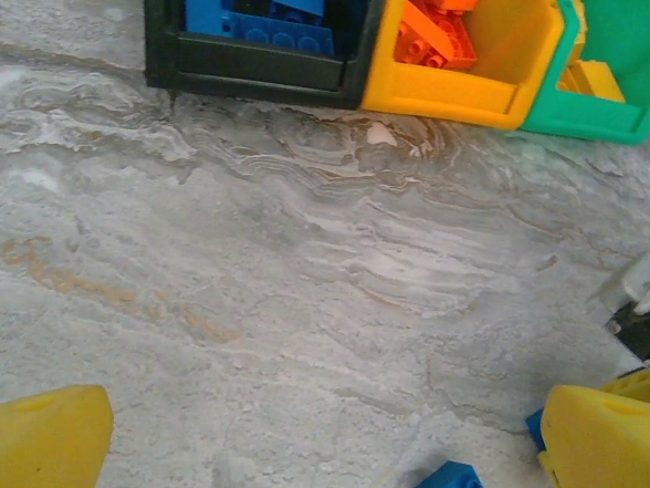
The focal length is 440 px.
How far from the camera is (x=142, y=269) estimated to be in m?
0.216

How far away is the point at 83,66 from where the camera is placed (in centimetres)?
24.1

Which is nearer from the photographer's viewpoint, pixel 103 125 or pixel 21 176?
pixel 21 176

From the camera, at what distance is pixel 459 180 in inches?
11.98

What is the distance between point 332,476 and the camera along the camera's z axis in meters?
0.213

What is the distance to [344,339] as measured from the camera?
239 millimetres

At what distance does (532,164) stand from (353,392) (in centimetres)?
22.6

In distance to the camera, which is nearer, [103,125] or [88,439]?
[88,439]

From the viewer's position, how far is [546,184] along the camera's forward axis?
0.332 m

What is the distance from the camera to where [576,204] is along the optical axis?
1.102ft

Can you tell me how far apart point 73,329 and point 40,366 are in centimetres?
2.0

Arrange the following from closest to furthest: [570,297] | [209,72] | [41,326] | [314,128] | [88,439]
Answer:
1. [88,439]
2. [41,326]
3. [209,72]
4. [314,128]
5. [570,297]

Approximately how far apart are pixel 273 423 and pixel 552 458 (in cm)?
14.9

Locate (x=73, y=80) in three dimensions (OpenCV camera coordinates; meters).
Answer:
(-0.139, -0.090, 0.236)

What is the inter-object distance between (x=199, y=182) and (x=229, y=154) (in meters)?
0.025

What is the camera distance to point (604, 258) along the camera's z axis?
0.326 m

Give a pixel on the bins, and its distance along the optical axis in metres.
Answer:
[459,92], 0.274 metres

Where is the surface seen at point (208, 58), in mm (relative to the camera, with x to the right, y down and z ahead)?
(-61, -96, 224)
